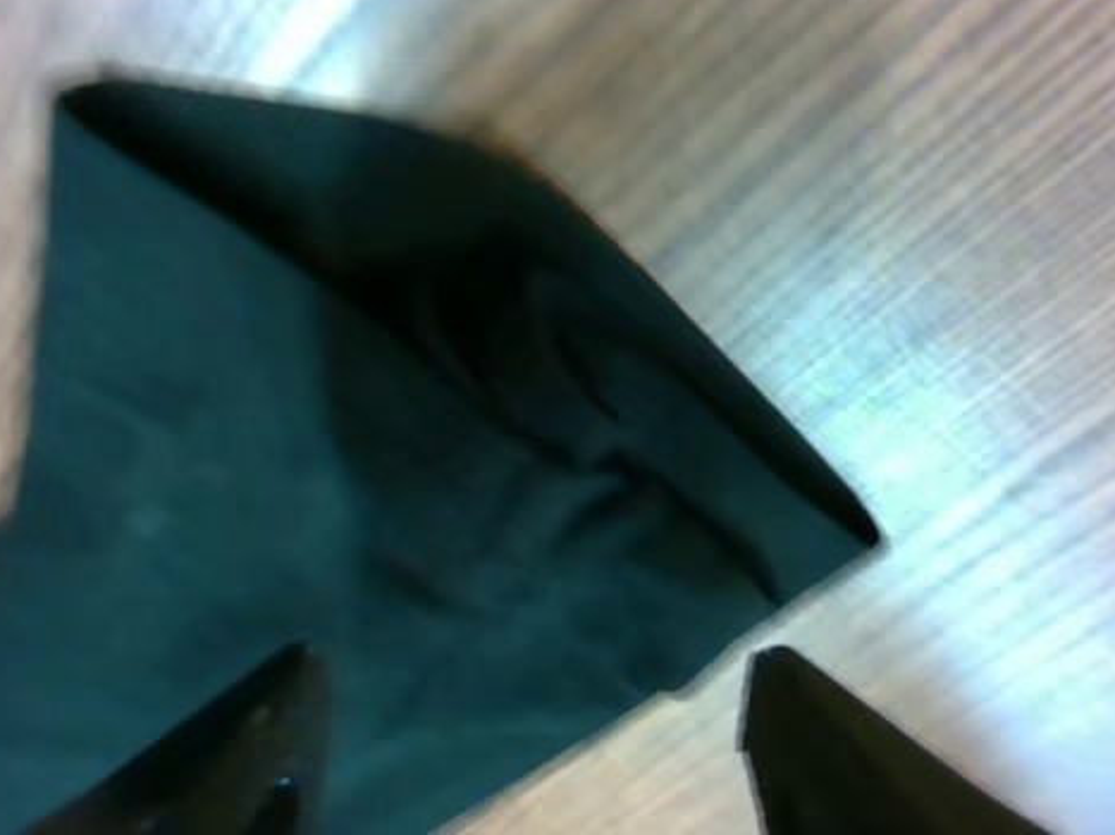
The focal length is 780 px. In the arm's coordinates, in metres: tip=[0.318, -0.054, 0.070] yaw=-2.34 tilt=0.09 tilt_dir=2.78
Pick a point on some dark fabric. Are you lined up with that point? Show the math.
Dark fabric: pixel (407, 452)
Spot straight below the gripper: (524, 400)
Error right in the image ≈ -0.025 m
Error up in the image ≈ -0.013 m
Image right, in the arm's axes = (cos(yaw), sin(yaw)) = (cos(-2.34), sin(-2.34)) = (-0.696, -0.718)
Image up, in the arm's axes = (-sin(yaw), cos(yaw)) = (0.718, -0.696)
Move = error right * image right + error up * image up = -0.025 * (-0.696, -0.718) + (-0.013) * (0.718, -0.696) = (0.008, 0.027) m
Target = tip + move = (0.318, -0.054) + (0.008, 0.027) = (0.326, -0.027) m
Length of the move = sqrt(0.008^2 + 0.027^2) = 0.028 m
Lined up (within 0.02 m)? 0.028 >= 0.02, so no
